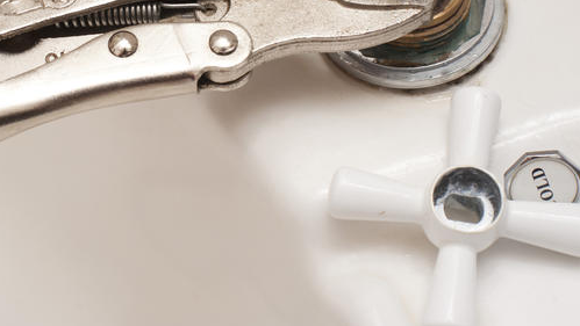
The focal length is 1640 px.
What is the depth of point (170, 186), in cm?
48.2
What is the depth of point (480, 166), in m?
0.418
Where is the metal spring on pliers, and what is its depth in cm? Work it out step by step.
Position in the image: (128, 15)
Edges: (57, 26), (205, 6)
Size in pixels = √((205 − 57)² + (26 − 6)²) = 149 px
Real size ≈ 4.0 cm
Distance from the camera = focal length × real size / size in pixels = 1640 × 4.0 / 149 = 44.0 cm
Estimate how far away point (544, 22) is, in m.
0.447
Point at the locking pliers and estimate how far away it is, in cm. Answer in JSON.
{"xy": [136, 31], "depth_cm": 43.1}
